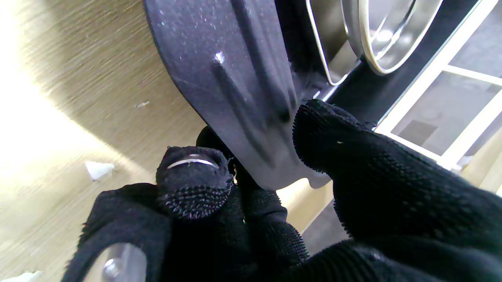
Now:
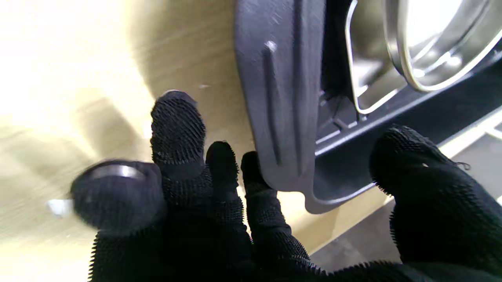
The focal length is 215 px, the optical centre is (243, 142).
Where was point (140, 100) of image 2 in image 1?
[69, 140]
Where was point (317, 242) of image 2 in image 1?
[313, 211]
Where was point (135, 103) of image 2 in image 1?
[64, 146]
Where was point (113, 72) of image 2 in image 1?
[19, 119]
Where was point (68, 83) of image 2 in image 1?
out of view
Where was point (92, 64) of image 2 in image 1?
out of view
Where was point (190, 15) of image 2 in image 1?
[96, 24]
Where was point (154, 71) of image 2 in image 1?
[74, 104]
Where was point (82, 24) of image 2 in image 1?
out of view
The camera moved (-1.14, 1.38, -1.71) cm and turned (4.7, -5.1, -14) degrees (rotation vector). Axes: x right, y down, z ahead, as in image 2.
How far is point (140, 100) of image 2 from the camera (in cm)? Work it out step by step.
Match in image 1: (69, 140)
Lens distortion: small
With the camera's turn undone = (69, 140) rotated by (-4.7, 5.1, 14) degrees = (102, 120)
Parallax in x = 102 - 140 = -38 px
Pixels from centre = 102 - 243 = -141 px
Depth = (focal length * move right - pixels from centre * move ahead) / parallax = (215 * (-1.14) - (-141) * (-1.71)) / (-38) = (-245.1 - 241.11) / (-38) = -486.21 / (-38) = 12.8 cm
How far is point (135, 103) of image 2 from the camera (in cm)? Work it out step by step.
Match in image 1: (64, 146)
Lens distortion: small
With the camera's turn undone = (64, 146) rotated by (-4.7, 5.1, 14) degrees = (96, 124)
Parallax in x = 96 - 135 = -39 px
Pixels from centre = 96 - 243 = -147 px
Depth = (focal length * move right - pixels from centre * move ahead) / parallax = (215 * (-1.14) - (-147) * (-1.71)) / (-39) = (-245.1 - 251.37) / (-39) = -496.47 / (-39) = 12.7 cm
